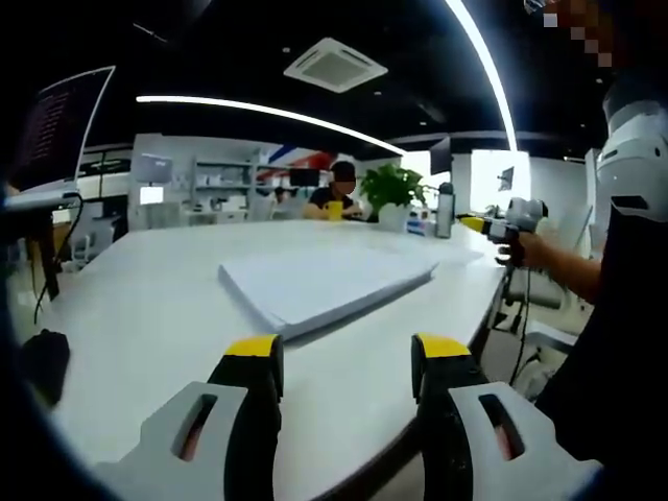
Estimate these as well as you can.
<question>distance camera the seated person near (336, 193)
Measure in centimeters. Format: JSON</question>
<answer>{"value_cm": 149.4}</answer>
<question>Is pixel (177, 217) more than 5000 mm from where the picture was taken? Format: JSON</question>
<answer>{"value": false}</answer>
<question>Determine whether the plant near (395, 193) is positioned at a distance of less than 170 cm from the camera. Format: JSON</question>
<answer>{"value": true}</answer>
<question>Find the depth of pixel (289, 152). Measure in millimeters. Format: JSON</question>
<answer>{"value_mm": 5293}</answer>
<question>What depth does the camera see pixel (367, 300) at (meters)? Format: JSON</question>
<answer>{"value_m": 0.236}</answer>
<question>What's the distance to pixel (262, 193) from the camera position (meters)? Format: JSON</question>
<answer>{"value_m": 5.102}</answer>
